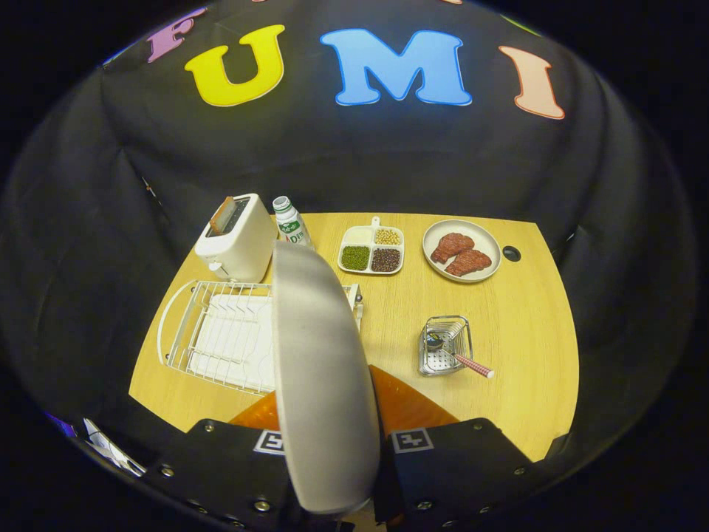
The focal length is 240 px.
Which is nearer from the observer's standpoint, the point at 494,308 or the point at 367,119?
the point at 494,308

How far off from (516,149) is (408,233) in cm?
44.8

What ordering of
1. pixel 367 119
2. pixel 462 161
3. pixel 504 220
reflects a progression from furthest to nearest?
pixel 504 220, pixel 462 161, pixel 367 119

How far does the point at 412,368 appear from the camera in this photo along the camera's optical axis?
412 millimetres

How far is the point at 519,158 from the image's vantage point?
0.510 metres

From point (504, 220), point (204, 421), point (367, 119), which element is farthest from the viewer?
point (504, 220)

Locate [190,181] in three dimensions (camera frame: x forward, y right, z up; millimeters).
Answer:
(671, -583, 357)

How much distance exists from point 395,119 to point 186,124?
0.619 metres

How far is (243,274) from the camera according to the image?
1.705ft

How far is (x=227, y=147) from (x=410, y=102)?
1.753ft

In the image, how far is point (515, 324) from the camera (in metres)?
0.425

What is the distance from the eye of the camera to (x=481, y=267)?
0.518 meters

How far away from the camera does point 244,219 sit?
0.503 metres

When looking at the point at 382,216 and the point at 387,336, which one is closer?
the point at 387,336

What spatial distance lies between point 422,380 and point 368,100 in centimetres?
72.3

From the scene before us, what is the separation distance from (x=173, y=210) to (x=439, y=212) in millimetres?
1043

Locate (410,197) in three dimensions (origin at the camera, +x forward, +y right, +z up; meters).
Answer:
(0.714, 0.176, 0.245)

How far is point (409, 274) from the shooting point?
55.0cm

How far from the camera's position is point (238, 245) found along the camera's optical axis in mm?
476

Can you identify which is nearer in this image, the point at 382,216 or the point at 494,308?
the point at 494,308

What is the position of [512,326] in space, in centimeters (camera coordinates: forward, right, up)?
(42.2, 34.1, -14.4)

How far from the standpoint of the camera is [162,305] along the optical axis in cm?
56.5

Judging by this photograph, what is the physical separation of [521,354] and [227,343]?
25.35 inches
